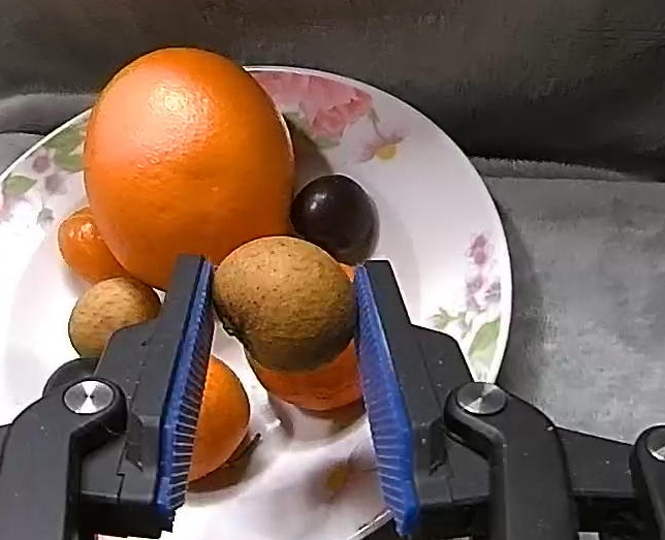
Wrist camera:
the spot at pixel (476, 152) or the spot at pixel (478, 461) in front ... the spot at pixel (478, 461)
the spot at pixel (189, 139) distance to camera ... 163 mm
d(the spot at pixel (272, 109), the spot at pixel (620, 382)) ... 131 mm
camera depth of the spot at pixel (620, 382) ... 170 mm
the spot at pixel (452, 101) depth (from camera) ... 207 mm
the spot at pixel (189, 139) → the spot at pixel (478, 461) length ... 116 mm
